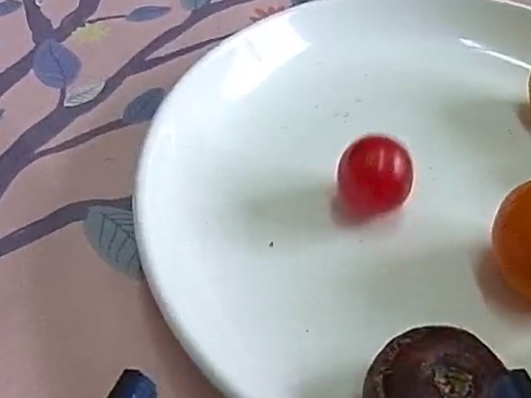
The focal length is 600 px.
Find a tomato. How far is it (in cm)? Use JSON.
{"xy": [377, 166], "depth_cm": 22.0}
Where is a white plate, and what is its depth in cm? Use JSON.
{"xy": [285, 298], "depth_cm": 20.5}
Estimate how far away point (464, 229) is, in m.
0.230
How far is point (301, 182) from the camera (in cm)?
24.1
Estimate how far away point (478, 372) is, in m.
0.162
